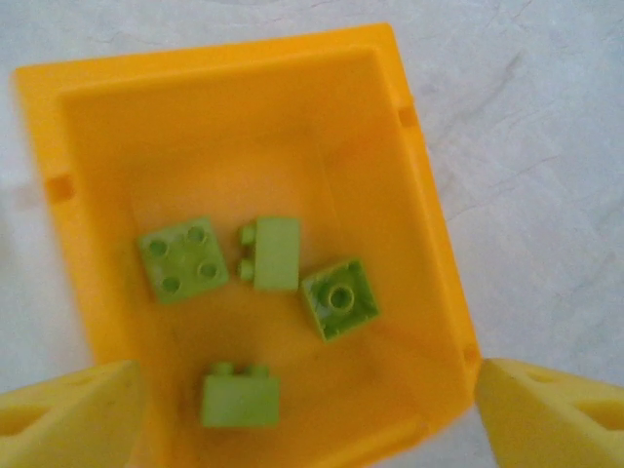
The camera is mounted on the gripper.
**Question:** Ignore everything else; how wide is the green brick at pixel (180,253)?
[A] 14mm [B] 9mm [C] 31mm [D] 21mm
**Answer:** [C]

